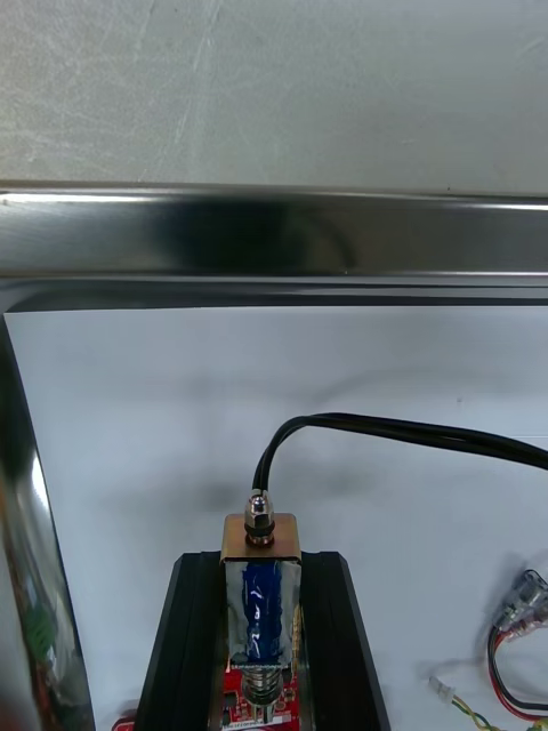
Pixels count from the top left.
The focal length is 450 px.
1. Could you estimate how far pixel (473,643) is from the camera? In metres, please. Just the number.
0.15
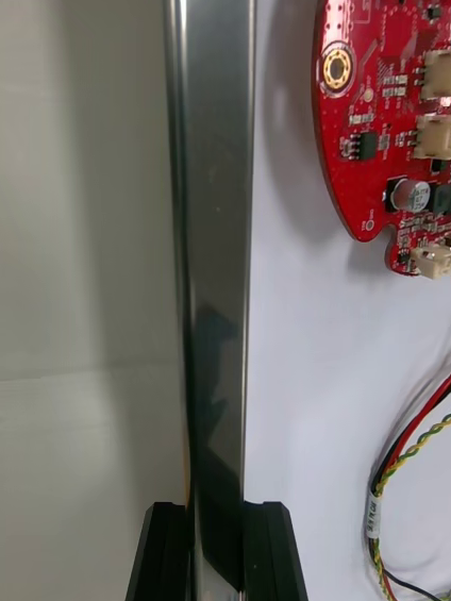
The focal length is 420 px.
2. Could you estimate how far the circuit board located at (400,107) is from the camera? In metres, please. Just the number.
0.10
